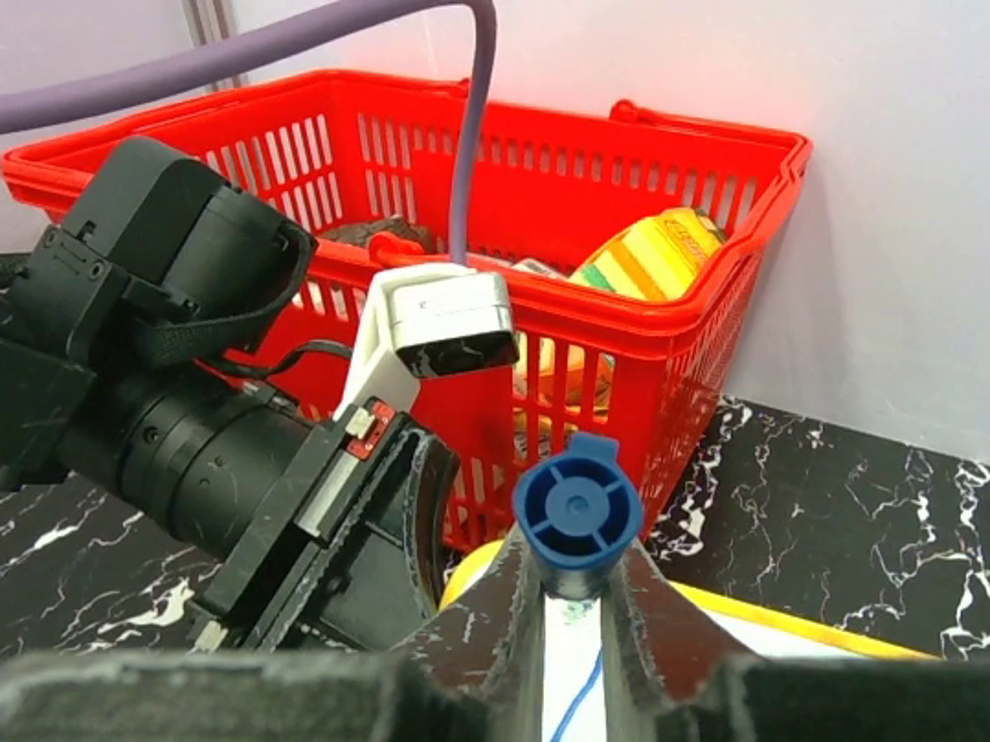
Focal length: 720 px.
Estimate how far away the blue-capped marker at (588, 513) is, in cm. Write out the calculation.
Physical size ≈ 1.5 cm
Endpoints: (528, 538), (635, 494)
Size in pixels = √((635 − 528)² + (538 − 494)²) = 116 px
Distance from the camera = focal length × physical size / size in pixels = 720 × 1.5 / 116 = 9.3 cm
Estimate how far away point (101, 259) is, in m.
0.223
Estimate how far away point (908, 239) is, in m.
0.540
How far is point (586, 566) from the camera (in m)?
0.095
